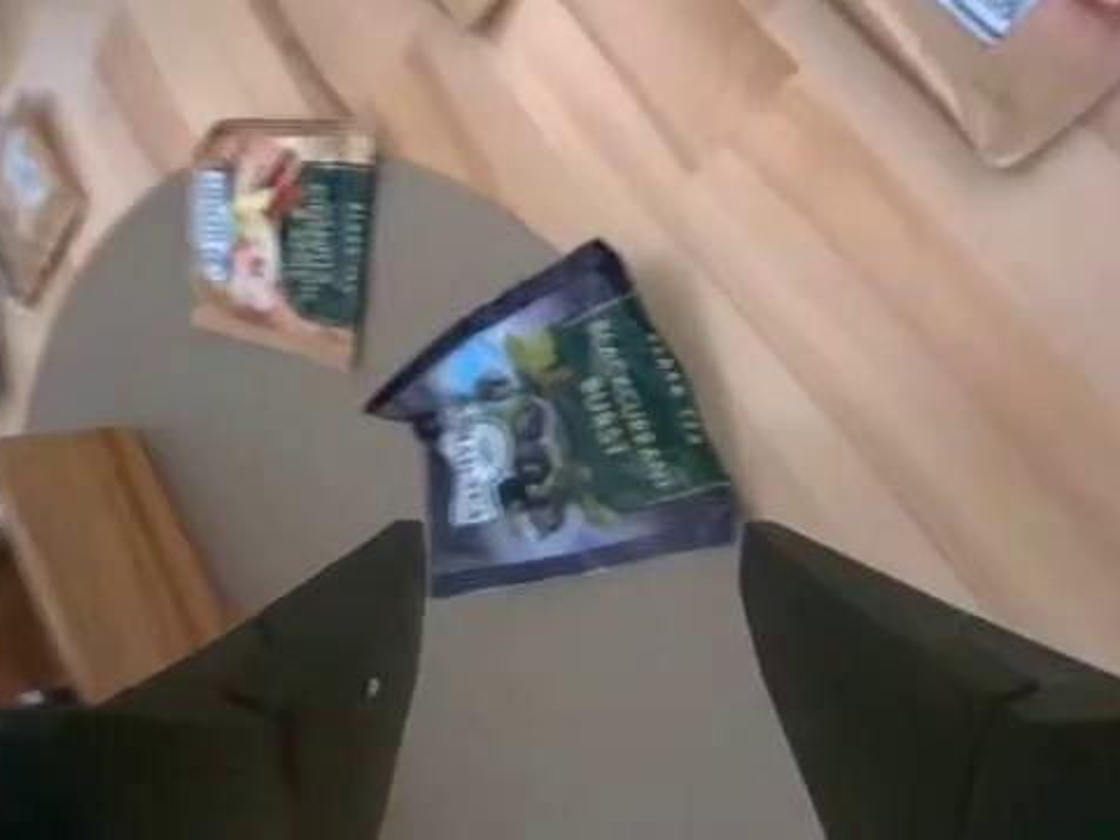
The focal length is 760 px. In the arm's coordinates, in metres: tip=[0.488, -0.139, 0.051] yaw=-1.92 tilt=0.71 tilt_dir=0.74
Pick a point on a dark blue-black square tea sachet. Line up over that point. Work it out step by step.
Dark blue-black square tea sachet: at (563, 425)
Going straight down, the gripper lands at: (723, 509)
Gap right in the picture ~ -0.033 m
Gap up in the picture ~ 0.016 m
Picture right, in the arm's axes = (cos(yaw), sin(yaw)) = (cos(-1.92), sin(-1.92)) = (-0.342, -0.940)
Picture up, in the arm's axes = (-sin(yaw), cos(yaw)) = (0.940, -0.342)
Move = gap right * picture right + gap up * picture up = -0.033 * (-0.342, -0.940) + 0.016 * (0.940, -0.342) = (0.026, 0.026) m
Goal = tip + move = (0.488, -0.139) + (0.026, 0.026) = (0.514, -0.113) m
Distance to move = sqrt(0.026**2 + 0.026**2) = 0.037 m
Lined up already (within 0.02 m)? 0.037 >= 0.02, so no
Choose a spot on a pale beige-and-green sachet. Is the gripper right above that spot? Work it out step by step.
Pale beige-and-green sachet: at (285, 239)
Going straight down, the gripper lands at: (723, 509)
Gap right in the picture ~ -0.127 m
Gap up in the picture ~ 0.065 m
Picture right, in the arm's axes = (cos(yaw), sin(yaw)) = (cos(-1.92), sin(-1.92)) = (-0.342, -0.940)
Picture up, in the arm's axes = (-sin(yaw), cos(yaw)) = (0.940, -0.342)
Move = gap right * picture right + gap up * picture up = -0.127 * (-0.342, -0.940) + 0.065 * (0.940, -0.342) = (0.105, 0.097) m
Goal = tip + move = (0.488, -0.139) + (0.105, 0.097) = (0.593, -0.042) m
Distance to move = sqrt(0.105**2 + 0.097**2) = 0.143 m
Lined up (within 0.02 m)? 0.143 >= 0.02, so no
